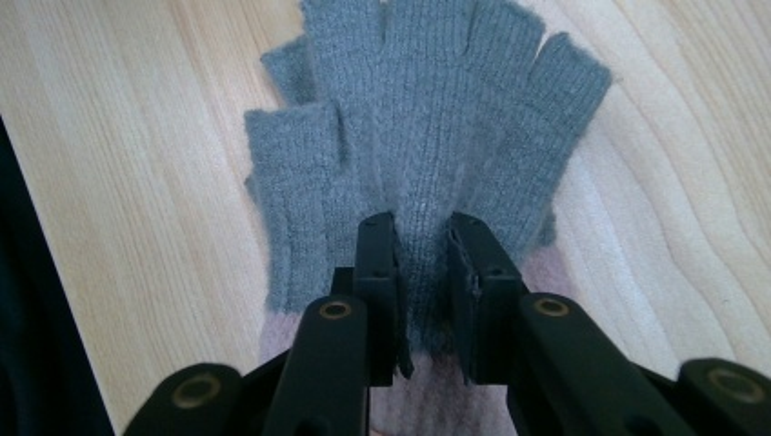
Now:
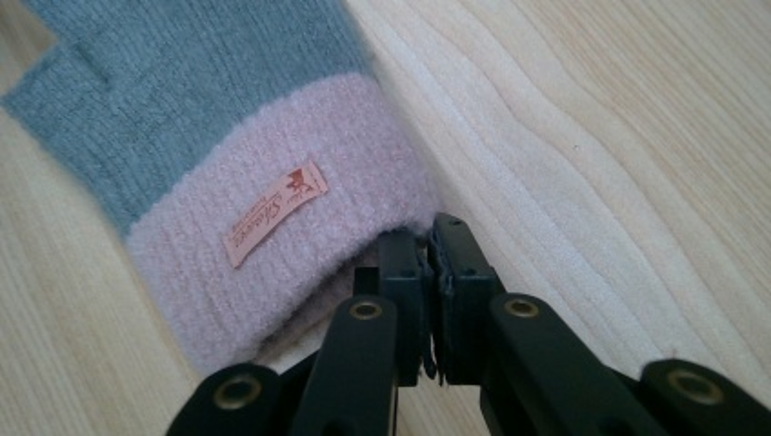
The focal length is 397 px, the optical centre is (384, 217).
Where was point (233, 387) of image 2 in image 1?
on the gripper
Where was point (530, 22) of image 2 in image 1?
[715, 161]
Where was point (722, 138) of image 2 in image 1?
out of view
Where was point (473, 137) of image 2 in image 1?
[626, 271]
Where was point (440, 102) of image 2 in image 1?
[602, 229]
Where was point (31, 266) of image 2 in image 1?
[207, 303]
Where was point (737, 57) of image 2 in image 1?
out of view
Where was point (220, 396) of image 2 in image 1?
on the gripper
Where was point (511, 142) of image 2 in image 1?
[661, 284]
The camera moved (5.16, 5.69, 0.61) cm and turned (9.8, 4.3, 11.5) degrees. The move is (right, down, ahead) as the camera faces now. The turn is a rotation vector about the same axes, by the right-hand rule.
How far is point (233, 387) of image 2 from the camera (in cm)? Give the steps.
Match in image 1: it moves with the camera, so can't triangulate
Depth ≈ 5.6 cm
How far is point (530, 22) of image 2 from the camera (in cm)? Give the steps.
Match in image 1: (715, 161)
Lens distortion: small
Corrected for the turn = (715, 161) rotated by (-9.8, -4.3, -11.5) degrees = (652, 173)
Disparity in y = 173 − 22 = 151 px
Pixels from centre = 173 − 217 = -44 px
Depth = (focal length × move down − pixels from centre × move ahead) / disparity = (397 × 5.69 − (-44) × 0.61) / 151 = (2258.93 − (-26.84)) / 151 = 2285.77 / 151 = 15.1 cm
